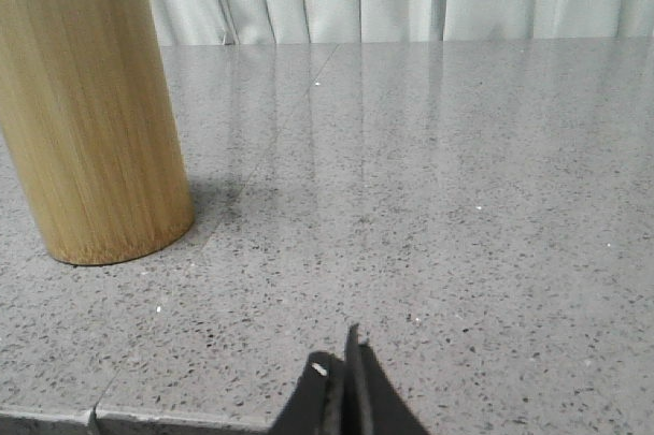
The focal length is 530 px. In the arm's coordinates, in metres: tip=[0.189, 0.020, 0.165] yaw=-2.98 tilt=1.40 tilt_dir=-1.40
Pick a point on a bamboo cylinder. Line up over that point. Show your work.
Bamboo cylinder: at (81, 93)
Spot straight below the gripper: below the picture
Error right in the picture ≈ -0.108 m
Error up in the picture ≈ 0.147 m
Picture right, in the arm's axes = (cos(yaw), sin(yaw)) = (cos(-2.98), sin(-2.98)) = (-0.987, -0.161)
Picture up, in the arm's axes = (-sin(yaw), cos(yaw)) = (0.161, -0.987)
Move = error right · picture right + error up · picture up = -0.108 · (-0.987, -0.161) + 0.147 · (0.161, -0.987) = (0.130, -0.128) m
Goal = tip + move = (0.189, 0.020) + (0.130, -0.128) = (0.319, -0.108) m
Distance to move = √(0.130² + (-0.128)²) = 0.182 m
Already lined up (within 0.02 m)? 0.182 ≥ 0.02, so no
